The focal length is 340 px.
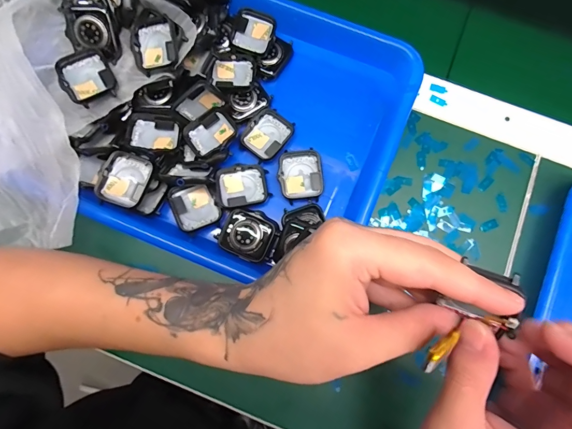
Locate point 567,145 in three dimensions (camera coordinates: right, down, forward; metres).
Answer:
(0.266, -0.065, 0.298)

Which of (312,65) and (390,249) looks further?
(312,65)

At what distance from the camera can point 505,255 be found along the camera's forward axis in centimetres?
28.8

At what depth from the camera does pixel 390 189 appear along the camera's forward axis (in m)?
0.304

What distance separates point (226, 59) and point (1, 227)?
235mm

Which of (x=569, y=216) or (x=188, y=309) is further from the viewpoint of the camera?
(x=569, y=216)

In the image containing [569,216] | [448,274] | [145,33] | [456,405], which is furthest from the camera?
[145,33]

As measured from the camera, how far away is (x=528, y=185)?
29.6cm

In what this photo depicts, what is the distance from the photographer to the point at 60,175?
0.270m

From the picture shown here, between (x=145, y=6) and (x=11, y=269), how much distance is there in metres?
0.228

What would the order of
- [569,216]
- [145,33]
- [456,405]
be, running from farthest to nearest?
[145,33]
[569,216]
[456,405]

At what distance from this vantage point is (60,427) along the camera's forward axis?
0.919ft

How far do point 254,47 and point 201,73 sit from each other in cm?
5.6

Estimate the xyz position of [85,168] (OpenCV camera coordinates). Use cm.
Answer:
(-18.0, -4.3, 31.9)

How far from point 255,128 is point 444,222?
19.2 centimetres

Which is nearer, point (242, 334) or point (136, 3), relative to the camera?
point (242, 334)

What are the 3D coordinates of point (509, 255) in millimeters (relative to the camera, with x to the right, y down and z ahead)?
(198, 36, 288)

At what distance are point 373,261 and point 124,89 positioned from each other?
254 mm

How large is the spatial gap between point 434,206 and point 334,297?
0.190m

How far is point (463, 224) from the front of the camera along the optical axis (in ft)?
0.966

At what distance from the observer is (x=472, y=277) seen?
146mm

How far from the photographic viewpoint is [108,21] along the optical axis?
0.283 m

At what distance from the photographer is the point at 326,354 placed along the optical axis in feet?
0.515
